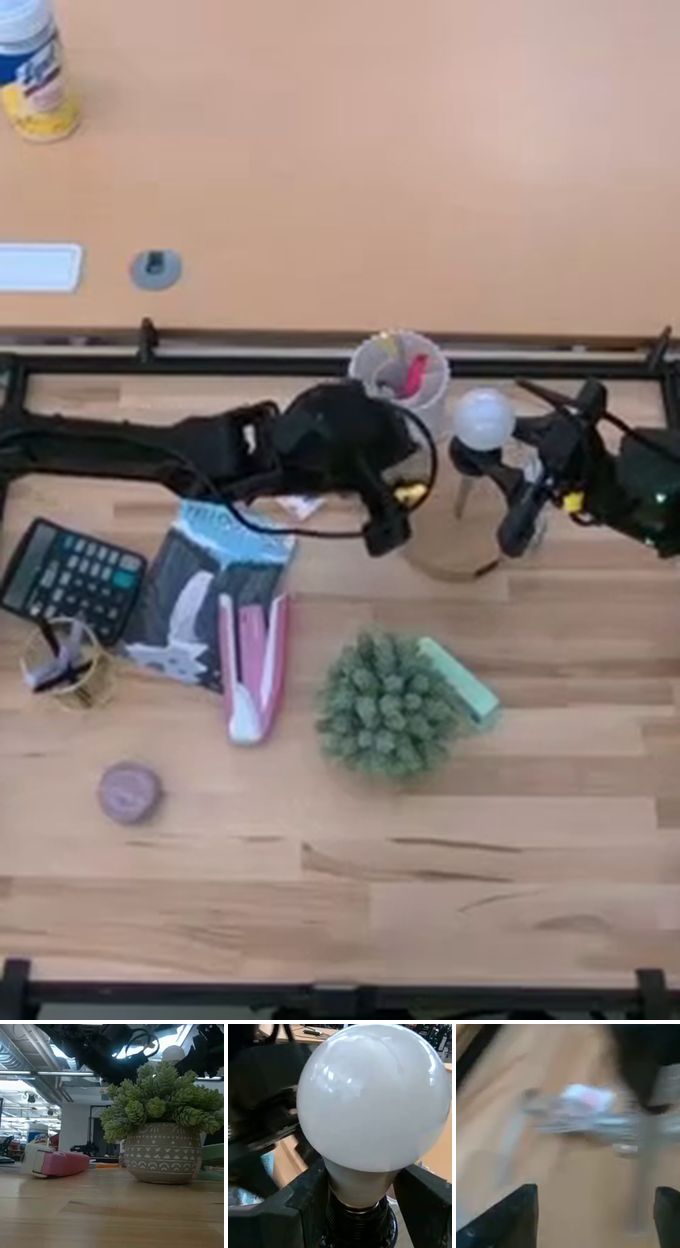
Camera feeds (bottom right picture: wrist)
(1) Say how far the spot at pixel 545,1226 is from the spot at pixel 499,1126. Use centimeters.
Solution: 12.1 centimeters
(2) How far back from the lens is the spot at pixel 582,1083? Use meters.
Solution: 0.366 meters
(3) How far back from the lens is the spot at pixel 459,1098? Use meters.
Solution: 0.376 meters
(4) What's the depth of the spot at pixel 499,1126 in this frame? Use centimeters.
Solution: 34.4 centimeters
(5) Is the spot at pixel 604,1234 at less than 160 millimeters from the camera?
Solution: nope
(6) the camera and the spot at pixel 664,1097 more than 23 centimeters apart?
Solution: nope
